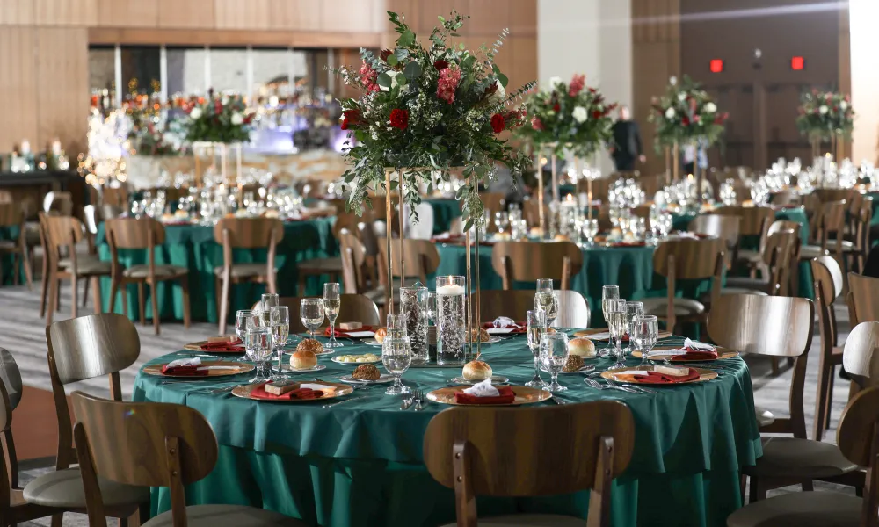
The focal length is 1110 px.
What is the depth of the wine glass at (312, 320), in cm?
379.5
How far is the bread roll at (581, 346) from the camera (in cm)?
362.9
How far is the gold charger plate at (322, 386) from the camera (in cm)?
316.2
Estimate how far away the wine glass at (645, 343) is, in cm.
335.2
